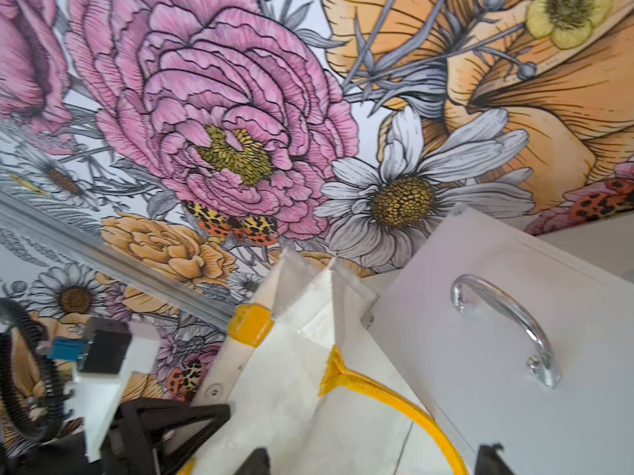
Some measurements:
Question: Could you estimate how far the silver metal case @ (625, 396) is from the camera in centimeters?
Answer: 16.3

Question: Where along the depth axis is the spot at (408, 96), counting from the camera in centimeters?
Answer: 34.1

Question: In terms of distance to the camera, which is greater: the spot at (437, 182) or the spot at (30, 293)?
Answer: spot at (30, 293)

